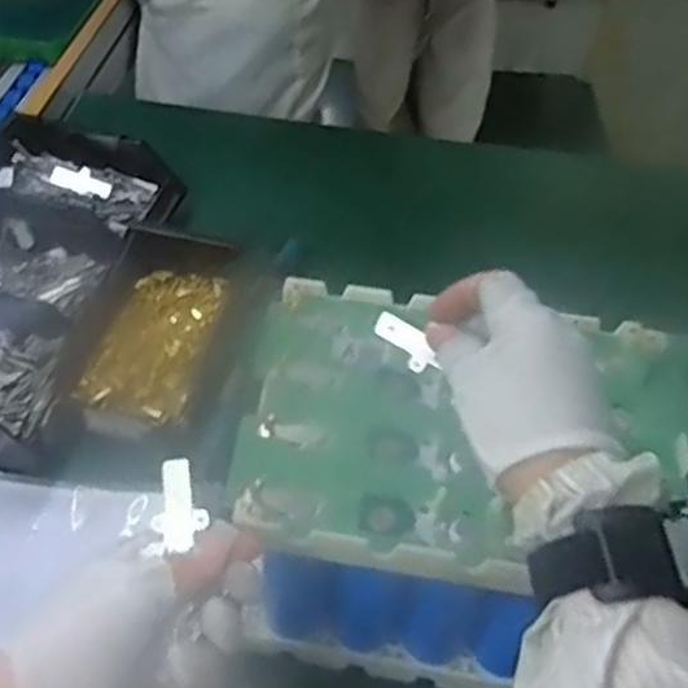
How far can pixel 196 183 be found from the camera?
80.2 centimetres

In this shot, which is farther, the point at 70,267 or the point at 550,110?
the point at 550,110

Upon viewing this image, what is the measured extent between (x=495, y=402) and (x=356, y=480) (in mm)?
100

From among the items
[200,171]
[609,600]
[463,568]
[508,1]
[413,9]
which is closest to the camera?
[609,600]

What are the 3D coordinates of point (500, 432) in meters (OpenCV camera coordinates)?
(0.069, 0.038, 0.385)

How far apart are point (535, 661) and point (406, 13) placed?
1586 mm

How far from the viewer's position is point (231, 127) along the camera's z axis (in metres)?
0.854

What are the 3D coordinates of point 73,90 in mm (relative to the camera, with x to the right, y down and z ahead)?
(-304, -285, 893)

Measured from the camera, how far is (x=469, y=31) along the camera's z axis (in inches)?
66.19

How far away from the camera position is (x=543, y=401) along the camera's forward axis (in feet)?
1.250

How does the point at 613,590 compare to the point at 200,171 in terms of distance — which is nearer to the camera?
the point at 613,590

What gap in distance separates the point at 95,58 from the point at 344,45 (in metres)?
0.974

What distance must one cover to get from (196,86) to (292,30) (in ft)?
0.441

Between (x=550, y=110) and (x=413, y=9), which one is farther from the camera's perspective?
(x=550, y=110)

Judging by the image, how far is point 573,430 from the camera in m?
0.374

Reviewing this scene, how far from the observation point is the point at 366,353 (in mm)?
506

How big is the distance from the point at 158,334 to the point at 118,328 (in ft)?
0.106

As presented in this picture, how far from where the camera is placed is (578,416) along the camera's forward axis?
376 millimetres

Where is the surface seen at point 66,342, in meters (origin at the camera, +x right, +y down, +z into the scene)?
(-0.215, -0.001, 0.630)

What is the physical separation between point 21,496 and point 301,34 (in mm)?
639

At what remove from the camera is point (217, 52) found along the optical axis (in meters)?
0.947

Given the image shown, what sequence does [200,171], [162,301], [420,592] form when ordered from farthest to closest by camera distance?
[200,171] > [162,301] > [420,592]

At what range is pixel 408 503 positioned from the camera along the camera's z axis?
450 millimetres
